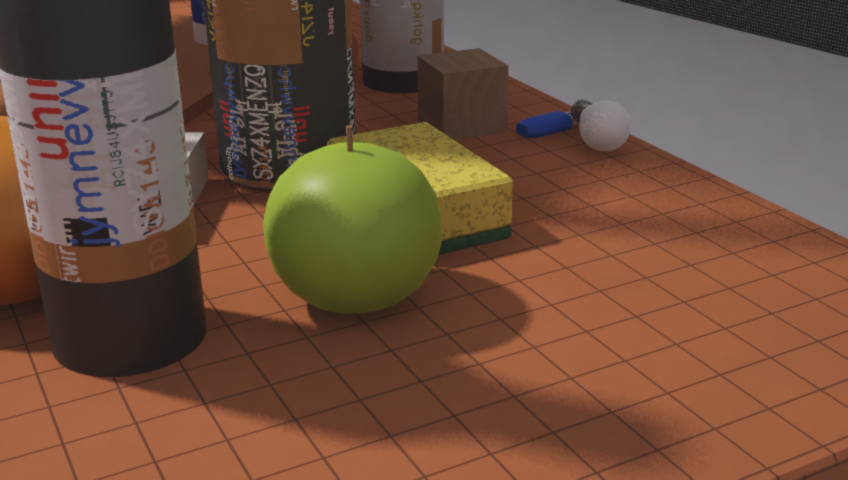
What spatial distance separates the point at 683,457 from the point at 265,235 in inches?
7.17

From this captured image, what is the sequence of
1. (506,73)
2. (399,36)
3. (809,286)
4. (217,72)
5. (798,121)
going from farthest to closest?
1. (798,121)
2. (399,36)
3. (506,73)
4. (217,72)
5. (809,286)

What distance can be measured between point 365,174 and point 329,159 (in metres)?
0.018

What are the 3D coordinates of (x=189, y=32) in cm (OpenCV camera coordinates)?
(-17.9, -15.8, 81.4)

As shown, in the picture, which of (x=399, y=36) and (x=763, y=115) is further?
(x=763, y=115)

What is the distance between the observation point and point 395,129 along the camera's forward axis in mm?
550

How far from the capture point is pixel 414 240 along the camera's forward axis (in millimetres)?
412

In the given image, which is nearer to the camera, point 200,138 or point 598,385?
point 598,385

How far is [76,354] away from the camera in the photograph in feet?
1.306

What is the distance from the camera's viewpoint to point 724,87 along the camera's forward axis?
3285 millimetres

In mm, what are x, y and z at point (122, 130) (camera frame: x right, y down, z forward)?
(-102, -37, 362)

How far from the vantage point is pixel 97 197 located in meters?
0.368

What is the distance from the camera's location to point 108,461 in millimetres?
353

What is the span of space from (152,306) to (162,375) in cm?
2.7

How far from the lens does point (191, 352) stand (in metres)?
0.414

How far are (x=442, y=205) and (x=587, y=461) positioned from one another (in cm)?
16.1

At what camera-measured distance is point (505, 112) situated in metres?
0.629
